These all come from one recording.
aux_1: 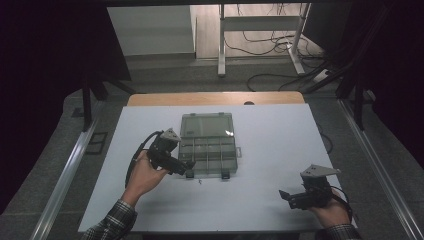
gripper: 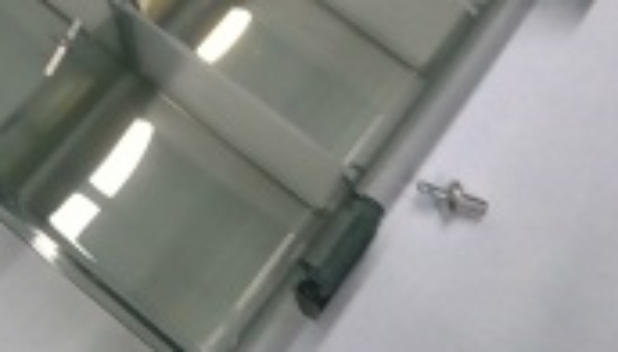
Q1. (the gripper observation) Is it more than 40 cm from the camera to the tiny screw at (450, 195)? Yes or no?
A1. no

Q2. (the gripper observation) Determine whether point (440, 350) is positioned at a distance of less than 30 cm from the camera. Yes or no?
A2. yes

